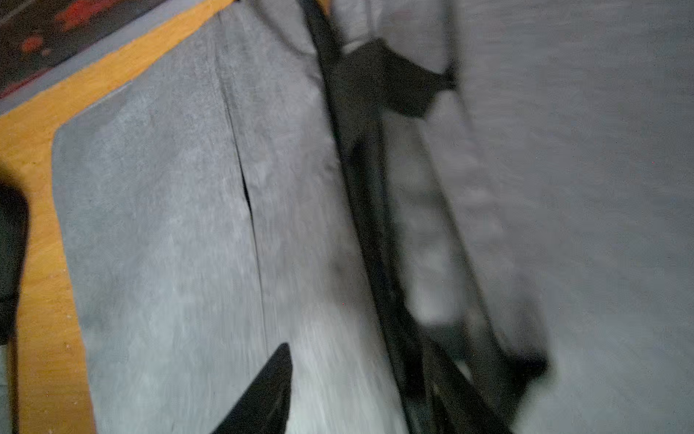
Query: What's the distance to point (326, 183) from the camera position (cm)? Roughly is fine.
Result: approx. 13 centimeters
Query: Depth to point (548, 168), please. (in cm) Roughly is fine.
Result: approx. 10 centimeters
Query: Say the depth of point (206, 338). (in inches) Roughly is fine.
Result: approx. 6 inches
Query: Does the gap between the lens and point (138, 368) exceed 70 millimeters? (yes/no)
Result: yes
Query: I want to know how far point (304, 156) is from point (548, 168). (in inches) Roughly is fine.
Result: approx. 4 inches
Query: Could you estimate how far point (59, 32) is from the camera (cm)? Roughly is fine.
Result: approx. 25 centimeters
